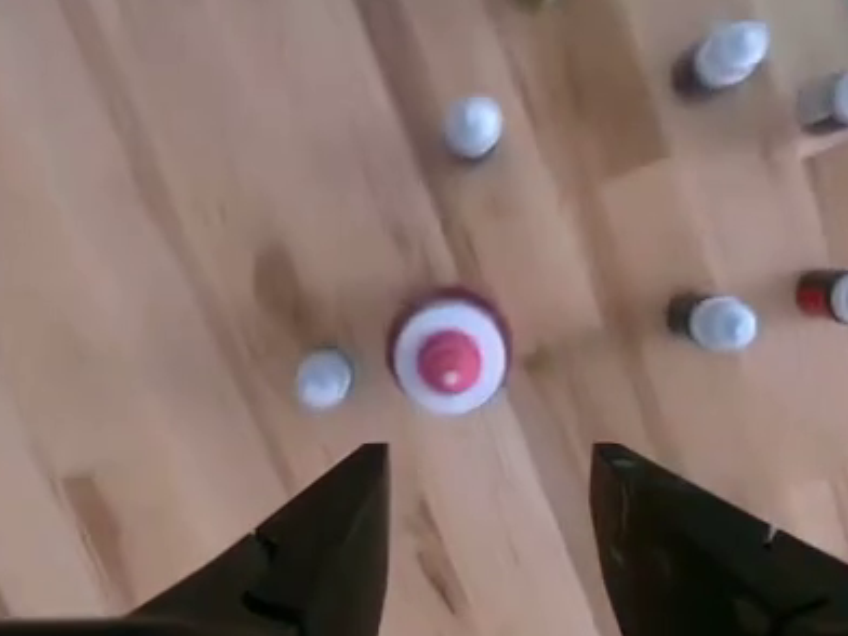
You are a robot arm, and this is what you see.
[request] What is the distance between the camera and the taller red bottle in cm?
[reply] 16.6cm.
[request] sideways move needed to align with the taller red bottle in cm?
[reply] Left 0.7cm.
